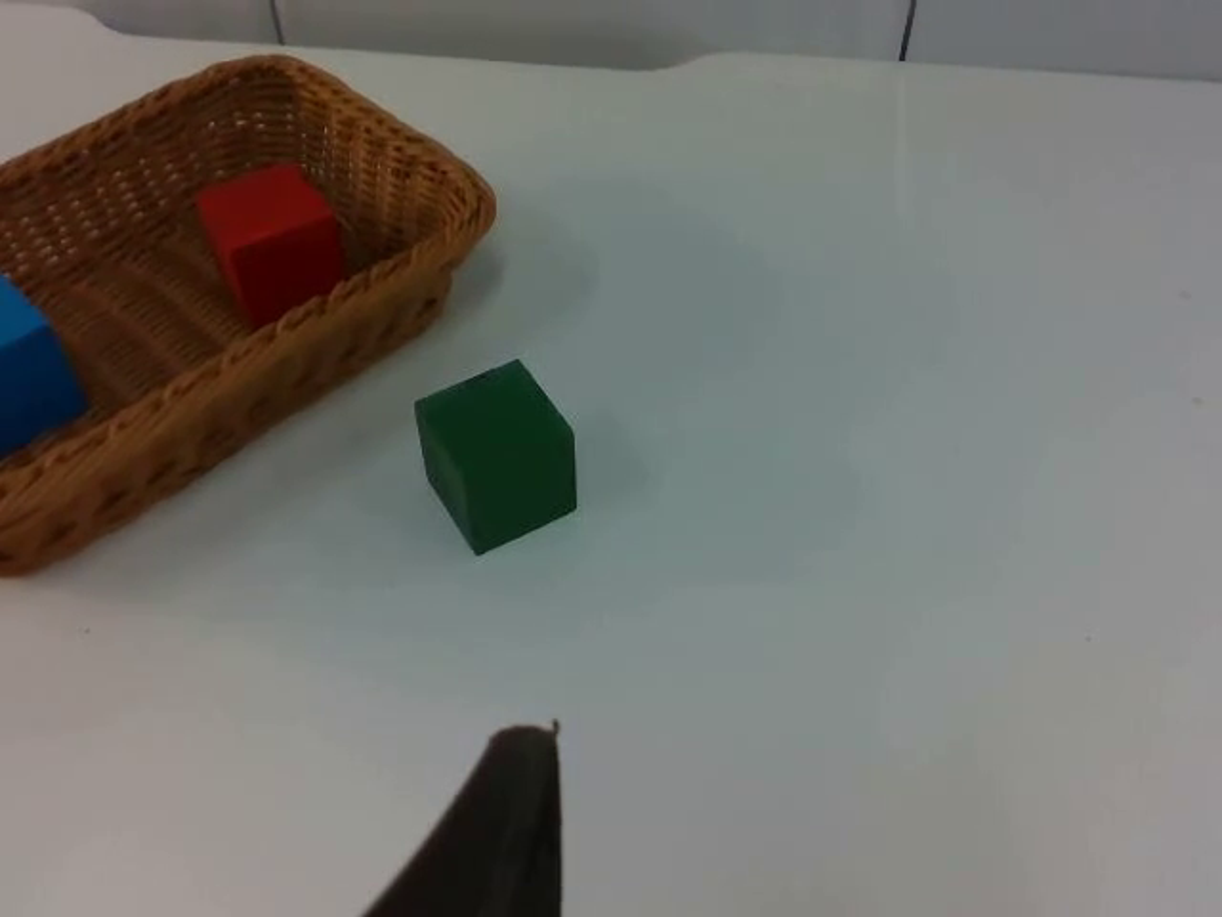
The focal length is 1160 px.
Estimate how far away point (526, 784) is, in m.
0.102
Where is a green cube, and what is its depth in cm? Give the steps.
Location: (499, 455)
Edges: (468, 380), (532, 529)
Span in pixels = √((532 - 468)² + (529 - 380)²) = 162 px
Actual span ≈ 6.6 cm
Depth = focal length × actual span / span in pixels = 1160 × 6.6 / 162 = 47.3 cm
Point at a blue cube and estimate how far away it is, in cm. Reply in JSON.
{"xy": [29, 375], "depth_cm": 48.1}
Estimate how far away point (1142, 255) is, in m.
0.595
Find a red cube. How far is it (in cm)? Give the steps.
Location: (273, 241)
Edges: (218, 264), (334, 214)
Span in pixels = √((334 - 218)² + (264 - 214)²) = 126 px
Actual span ≈ 5.5 cm
Depth = focal length × actual span / span in pixels = 1160 × 5.5 / 126 = 50.6 cm
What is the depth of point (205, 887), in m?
0.390
